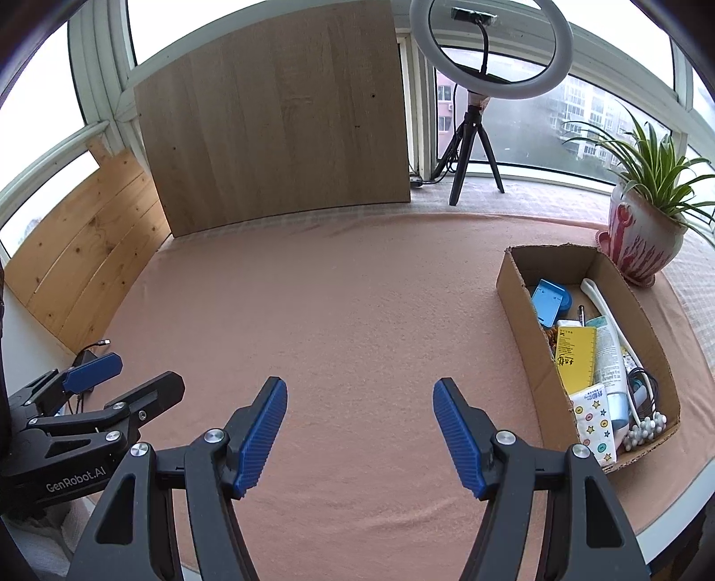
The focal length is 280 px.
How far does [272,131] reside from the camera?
1.316 ft

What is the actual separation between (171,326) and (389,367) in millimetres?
331

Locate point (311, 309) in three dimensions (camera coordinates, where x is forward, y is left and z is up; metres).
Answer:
(0.341, 0.059, 0.001)

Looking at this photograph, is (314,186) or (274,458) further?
(314,186)

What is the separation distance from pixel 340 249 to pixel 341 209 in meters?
0.129

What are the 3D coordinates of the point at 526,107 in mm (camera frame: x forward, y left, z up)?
(412, -382, 461)

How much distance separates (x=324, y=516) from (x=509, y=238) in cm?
44.5

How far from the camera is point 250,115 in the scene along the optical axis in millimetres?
378

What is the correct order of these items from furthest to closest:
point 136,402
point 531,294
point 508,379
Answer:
point 531,294 > point 508,379 > point 136,402

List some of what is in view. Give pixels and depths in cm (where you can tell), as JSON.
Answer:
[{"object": "potted plant", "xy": [644, 250]}, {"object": "pink cloth", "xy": [349, 313], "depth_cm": 32.8}, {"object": "cardboard box", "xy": [521, 309], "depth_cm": 24.9}]

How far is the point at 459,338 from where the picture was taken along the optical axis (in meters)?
0.287

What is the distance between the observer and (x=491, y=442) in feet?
0.230

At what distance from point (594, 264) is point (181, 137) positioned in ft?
2.472

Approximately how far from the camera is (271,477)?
0.214m

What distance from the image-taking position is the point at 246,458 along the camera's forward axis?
2.66 inches

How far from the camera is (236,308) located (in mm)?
358

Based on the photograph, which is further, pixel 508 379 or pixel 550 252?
pixel 550 252

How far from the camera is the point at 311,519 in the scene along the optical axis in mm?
187
